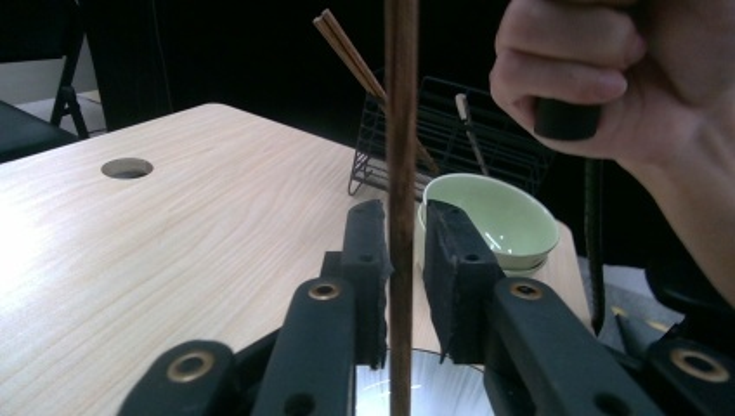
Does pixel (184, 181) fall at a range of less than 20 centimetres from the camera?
No.
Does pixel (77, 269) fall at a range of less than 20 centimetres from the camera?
No.
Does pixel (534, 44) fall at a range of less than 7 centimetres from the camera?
No.
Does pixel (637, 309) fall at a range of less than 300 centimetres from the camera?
Yes.
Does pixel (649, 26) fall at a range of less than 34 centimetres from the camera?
Yes.
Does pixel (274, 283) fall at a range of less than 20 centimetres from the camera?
No.
